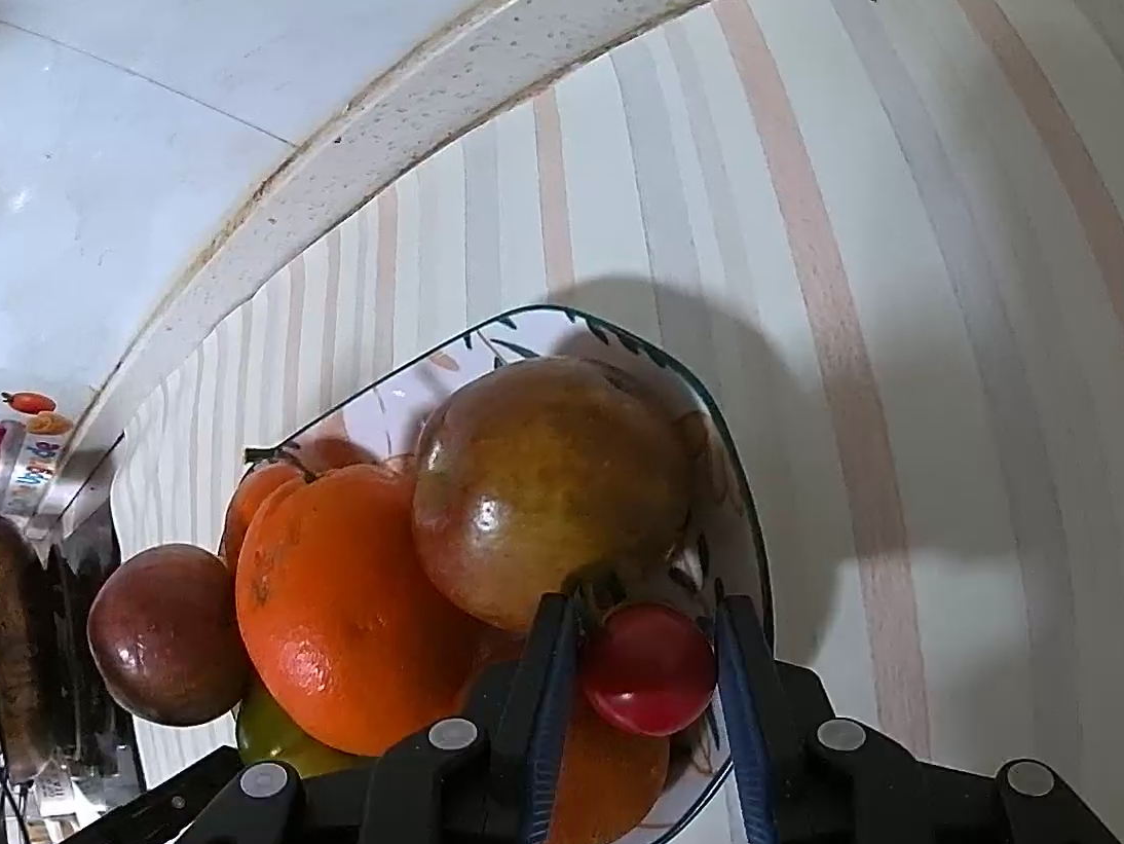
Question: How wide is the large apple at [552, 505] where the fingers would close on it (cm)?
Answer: 6.5 centimetres

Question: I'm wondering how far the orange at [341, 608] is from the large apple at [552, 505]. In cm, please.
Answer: 6.2 centimetres

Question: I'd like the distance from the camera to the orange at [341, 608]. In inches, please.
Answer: 5.4 inches

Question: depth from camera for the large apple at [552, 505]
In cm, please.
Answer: 12.3 centimetres

